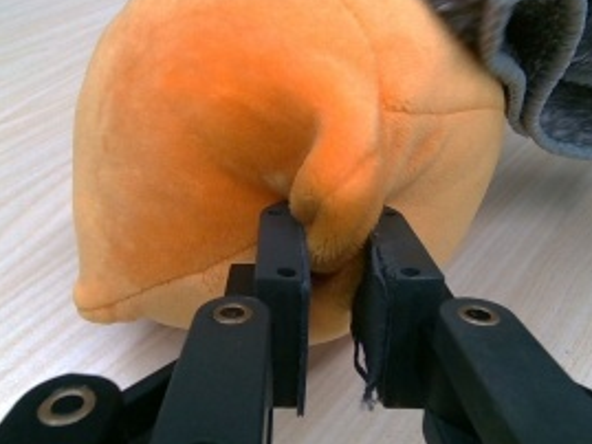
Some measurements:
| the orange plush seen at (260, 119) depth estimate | 11.3 centimetres. |
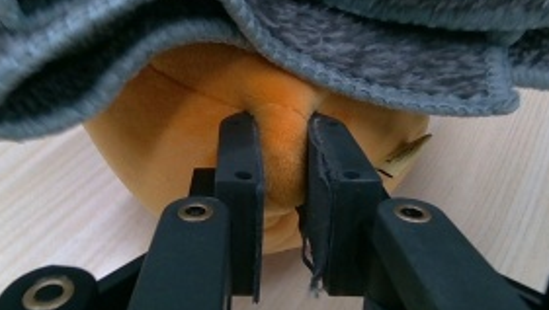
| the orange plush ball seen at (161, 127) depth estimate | 10.1 centimetres. |
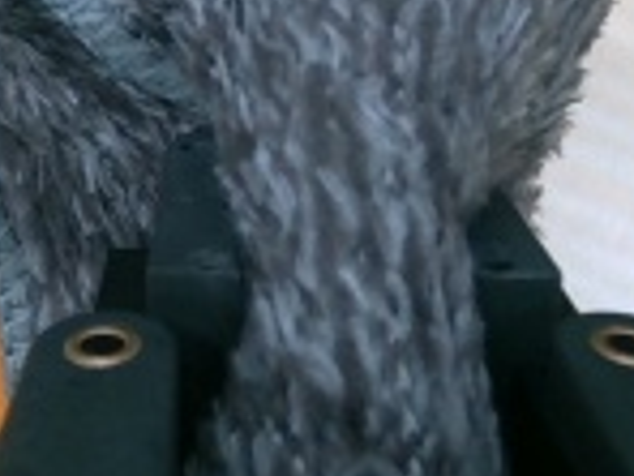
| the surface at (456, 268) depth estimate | 7.2 centimetres. |
